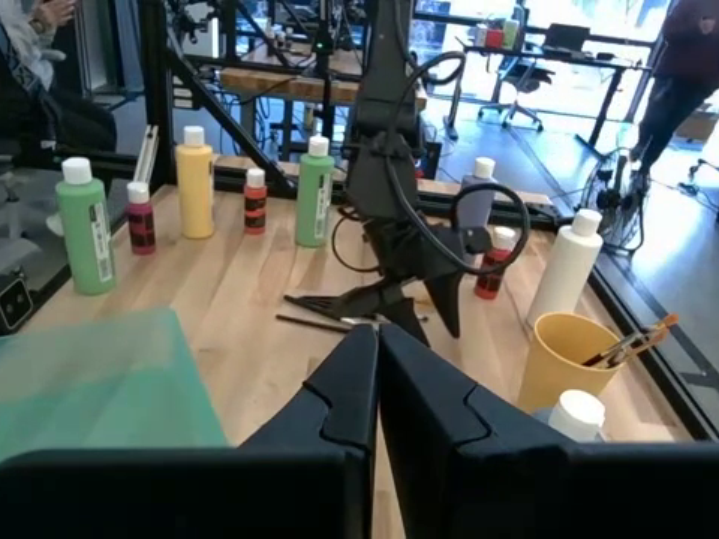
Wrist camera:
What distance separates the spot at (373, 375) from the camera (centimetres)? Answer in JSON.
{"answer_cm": 7.9}

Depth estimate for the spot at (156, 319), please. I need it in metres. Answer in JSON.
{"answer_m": 0.473}

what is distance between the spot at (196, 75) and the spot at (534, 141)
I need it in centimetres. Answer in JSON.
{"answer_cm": 402.8}

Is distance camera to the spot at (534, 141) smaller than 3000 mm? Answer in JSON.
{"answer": false}

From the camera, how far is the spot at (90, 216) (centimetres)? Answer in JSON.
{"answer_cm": 53.5}

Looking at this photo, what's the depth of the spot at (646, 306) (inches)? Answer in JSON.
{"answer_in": 91.0}

